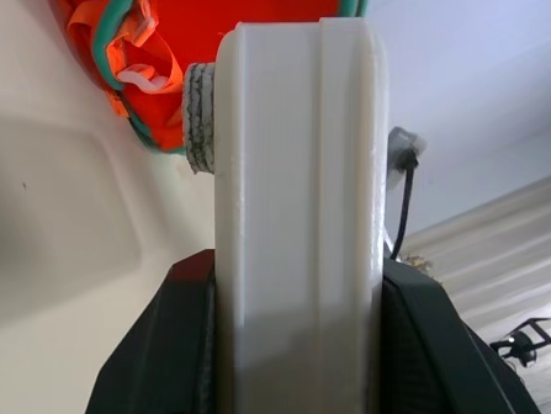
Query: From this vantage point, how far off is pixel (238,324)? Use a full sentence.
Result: The distance from the camera to pixel (238,324) is 7.4 centimetres.
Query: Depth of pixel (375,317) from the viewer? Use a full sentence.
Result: From where the picture was taken, pixel (375,317) is about 7.5 centimetres away.
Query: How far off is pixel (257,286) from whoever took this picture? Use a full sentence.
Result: The depth of pixel (257,286) is 7.5 centimetres.
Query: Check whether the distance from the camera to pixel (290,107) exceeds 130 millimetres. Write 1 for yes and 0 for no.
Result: 0
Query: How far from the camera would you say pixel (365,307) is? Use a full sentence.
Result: From where the picture was taken, pixel (365,307) is about 7.5 centimetres away.
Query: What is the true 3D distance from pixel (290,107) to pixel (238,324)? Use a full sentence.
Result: The straight-line distance between pixel (290,107) and pixel (238,324) is 3.6 centimetres.
